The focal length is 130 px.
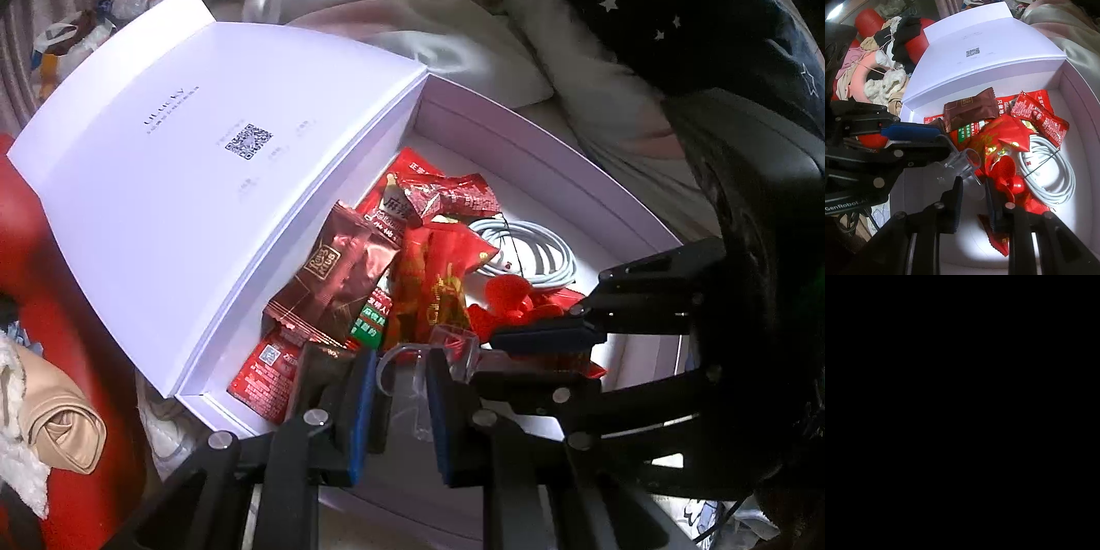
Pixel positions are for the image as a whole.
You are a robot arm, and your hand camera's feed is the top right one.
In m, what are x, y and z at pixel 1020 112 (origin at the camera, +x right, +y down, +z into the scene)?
(0.067, -0.030, 0.141)

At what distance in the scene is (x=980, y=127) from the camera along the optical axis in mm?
154

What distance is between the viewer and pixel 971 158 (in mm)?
128

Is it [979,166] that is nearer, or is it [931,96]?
[979,166]

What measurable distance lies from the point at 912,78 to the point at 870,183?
0.639 ft

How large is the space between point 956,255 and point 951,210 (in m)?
0.115

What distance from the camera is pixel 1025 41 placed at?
13.2 cm

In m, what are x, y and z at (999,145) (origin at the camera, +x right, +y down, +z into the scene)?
(0.037, 0.007, 0.126)

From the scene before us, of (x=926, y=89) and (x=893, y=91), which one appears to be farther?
(x=893, y=91)

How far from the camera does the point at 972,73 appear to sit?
0.476 feet

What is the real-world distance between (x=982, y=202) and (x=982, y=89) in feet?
0.468

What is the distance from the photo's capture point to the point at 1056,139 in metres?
0.120

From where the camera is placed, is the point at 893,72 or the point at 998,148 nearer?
the point at 998,148

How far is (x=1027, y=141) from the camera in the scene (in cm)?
12.1

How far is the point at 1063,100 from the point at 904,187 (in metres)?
0.236

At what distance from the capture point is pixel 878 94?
0.526 metres

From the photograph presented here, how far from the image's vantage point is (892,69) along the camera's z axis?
519mm
